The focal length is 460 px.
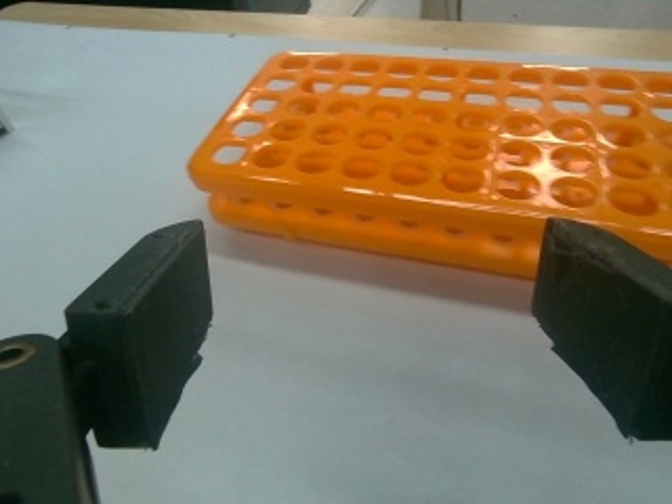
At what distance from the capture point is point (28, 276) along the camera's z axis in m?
0.252

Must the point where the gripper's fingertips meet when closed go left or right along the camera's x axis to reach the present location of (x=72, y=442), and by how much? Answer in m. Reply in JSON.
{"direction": "left", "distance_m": 0.039}

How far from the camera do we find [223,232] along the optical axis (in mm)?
260

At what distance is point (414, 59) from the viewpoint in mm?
270

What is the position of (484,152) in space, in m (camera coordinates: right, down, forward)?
(0.068, -0.046, 0.209)

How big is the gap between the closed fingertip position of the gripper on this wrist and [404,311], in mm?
105

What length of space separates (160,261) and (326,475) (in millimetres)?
124

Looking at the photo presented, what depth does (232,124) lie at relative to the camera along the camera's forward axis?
0.243 metres

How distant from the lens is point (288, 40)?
16.37 inches

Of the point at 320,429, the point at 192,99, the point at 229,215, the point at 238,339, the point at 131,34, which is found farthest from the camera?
the point at 131,34

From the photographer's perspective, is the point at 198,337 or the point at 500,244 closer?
the point at 198,337

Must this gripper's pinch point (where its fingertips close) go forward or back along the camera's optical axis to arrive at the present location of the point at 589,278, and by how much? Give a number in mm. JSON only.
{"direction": "back", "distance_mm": 31}

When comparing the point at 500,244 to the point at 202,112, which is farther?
the point at 202,112

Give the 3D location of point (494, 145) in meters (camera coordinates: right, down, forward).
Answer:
(0.073, -0.049, 0.209)

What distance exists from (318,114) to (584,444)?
190 millimetres

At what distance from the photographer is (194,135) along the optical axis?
0.328 meters

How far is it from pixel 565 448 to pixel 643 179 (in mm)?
112

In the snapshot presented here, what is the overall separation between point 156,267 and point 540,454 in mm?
155

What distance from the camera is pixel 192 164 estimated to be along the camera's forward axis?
22.4 cm

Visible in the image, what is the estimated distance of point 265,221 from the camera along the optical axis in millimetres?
230

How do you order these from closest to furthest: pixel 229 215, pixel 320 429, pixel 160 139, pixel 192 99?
pixel 320 429 < pixel 229 215 < pixel 160 139 < pixel 192 99

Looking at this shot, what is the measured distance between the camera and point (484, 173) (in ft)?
0.646

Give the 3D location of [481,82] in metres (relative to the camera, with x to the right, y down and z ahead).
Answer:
(0.079, -0.092, 0.247)

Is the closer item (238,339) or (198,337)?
(198,337)

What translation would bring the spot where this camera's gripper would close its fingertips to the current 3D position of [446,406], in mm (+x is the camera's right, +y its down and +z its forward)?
(34, 55, 69)

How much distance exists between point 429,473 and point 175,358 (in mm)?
123

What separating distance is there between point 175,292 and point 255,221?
0.156m
